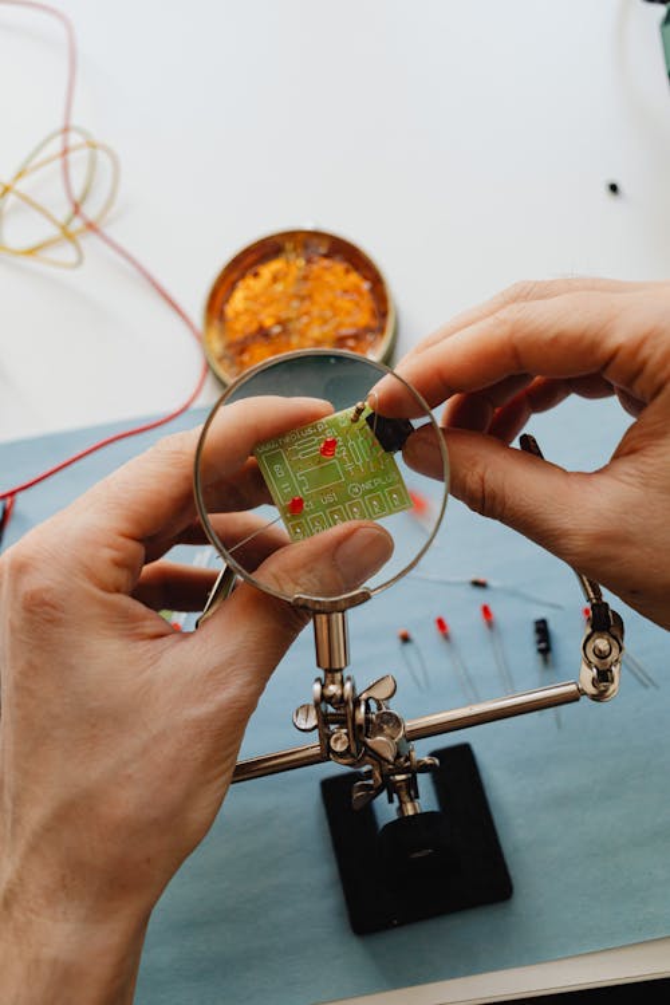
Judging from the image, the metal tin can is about 63mm long.
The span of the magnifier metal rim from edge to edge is 62mm.
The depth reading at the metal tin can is 429mm.
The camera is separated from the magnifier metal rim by 300mm.
